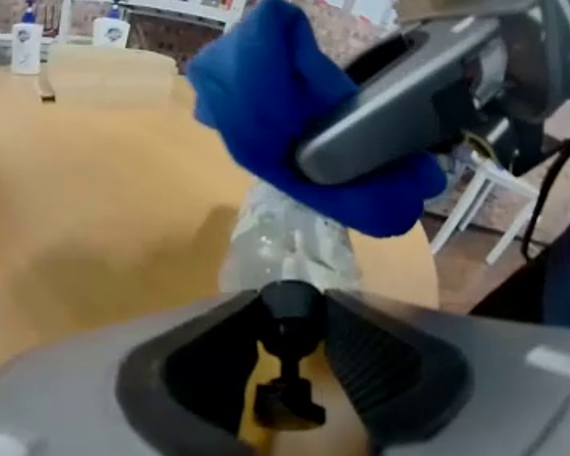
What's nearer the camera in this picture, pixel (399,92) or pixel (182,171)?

Pixel (399,92)

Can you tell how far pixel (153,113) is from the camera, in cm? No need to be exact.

33 cm

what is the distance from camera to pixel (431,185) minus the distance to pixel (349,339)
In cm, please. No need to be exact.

2 cm

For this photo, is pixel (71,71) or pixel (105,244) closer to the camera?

Pixel (105,244)

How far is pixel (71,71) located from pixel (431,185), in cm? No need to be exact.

49 cm

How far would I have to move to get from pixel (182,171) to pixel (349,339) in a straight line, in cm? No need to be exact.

22 cm

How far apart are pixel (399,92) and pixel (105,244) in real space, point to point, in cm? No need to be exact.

18 cm

